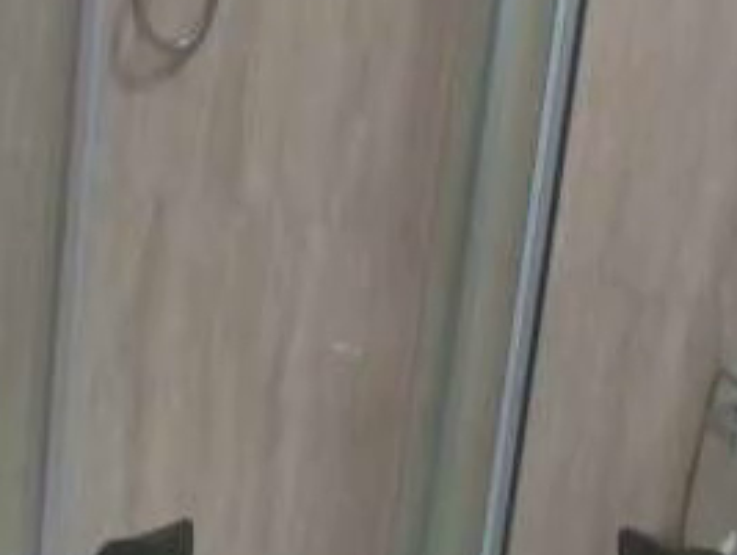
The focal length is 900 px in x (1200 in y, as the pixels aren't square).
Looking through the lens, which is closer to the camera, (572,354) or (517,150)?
(517,150)

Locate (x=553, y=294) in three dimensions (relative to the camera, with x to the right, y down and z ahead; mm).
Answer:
(276, 17, 1333)

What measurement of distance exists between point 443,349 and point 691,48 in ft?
1.629

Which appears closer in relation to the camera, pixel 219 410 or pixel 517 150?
pixel 517 150

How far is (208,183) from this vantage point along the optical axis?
1267mm

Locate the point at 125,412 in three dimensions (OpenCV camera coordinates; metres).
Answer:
(-0.343, 0.143, 1.285)

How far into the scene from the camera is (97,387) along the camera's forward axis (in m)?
1.274

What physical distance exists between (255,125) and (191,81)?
99 mm

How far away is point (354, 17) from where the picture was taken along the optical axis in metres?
1.266

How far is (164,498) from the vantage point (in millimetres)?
1297

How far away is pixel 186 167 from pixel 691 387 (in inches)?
31.15

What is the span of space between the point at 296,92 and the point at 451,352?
358 millimetres

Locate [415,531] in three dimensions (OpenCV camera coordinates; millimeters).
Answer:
(72, 278, 1326)

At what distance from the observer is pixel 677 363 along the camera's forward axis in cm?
136.5

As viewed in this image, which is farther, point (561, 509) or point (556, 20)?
point (561, 509)

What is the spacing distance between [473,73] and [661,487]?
555mm

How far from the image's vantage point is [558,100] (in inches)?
35.42

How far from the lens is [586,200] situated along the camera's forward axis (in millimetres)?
1327

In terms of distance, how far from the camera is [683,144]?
1338 millimetres

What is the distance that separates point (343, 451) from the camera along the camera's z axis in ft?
4.324

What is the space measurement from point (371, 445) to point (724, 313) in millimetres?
556
